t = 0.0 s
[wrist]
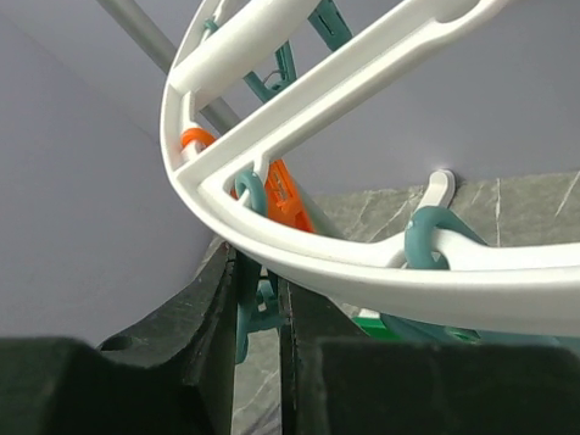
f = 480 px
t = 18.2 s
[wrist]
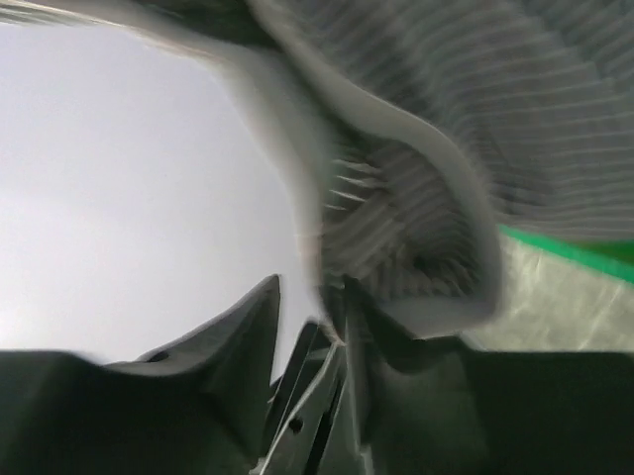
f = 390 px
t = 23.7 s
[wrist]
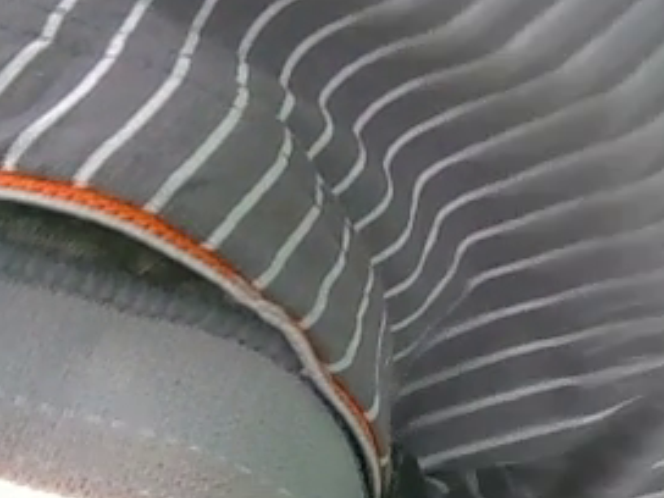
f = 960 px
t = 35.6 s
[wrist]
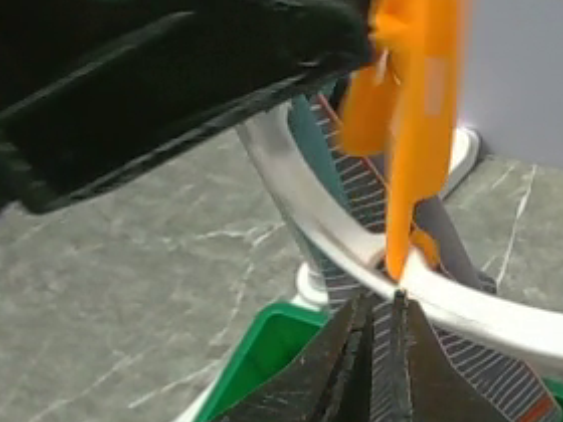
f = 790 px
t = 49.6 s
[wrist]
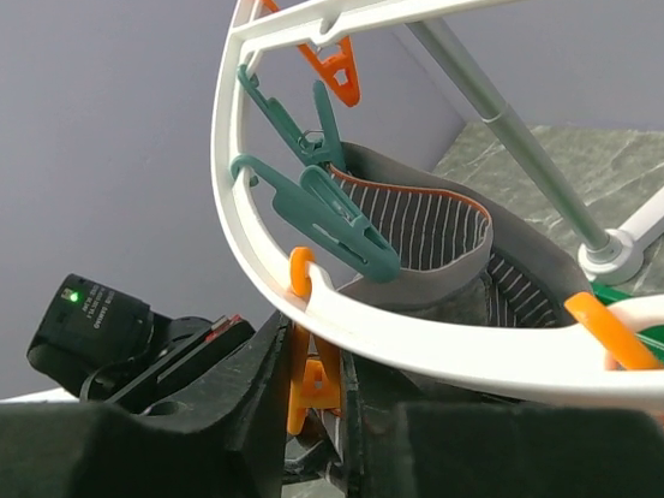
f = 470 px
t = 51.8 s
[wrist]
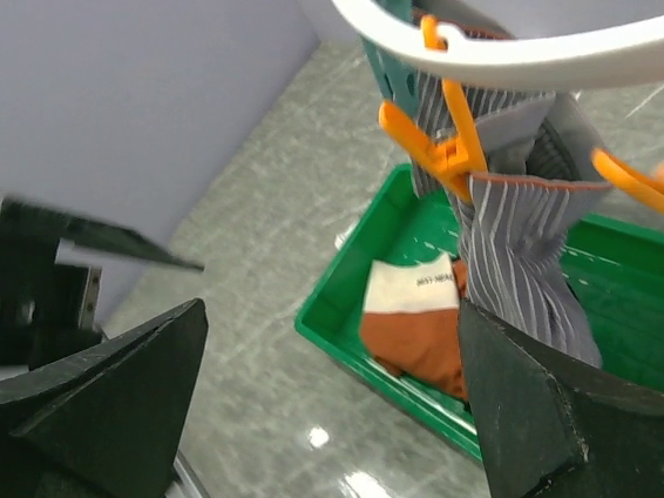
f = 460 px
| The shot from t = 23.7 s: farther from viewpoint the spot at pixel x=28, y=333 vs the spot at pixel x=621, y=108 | The spot at pixel x=621, y=108 |
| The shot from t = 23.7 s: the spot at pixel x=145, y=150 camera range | 95 millimeters |
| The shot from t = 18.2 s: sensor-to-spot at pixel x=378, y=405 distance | 49 millimeters |
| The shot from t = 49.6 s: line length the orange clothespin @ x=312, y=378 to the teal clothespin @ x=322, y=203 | 65 millimeters |
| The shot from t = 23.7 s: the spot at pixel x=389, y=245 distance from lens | 121 millimeters |
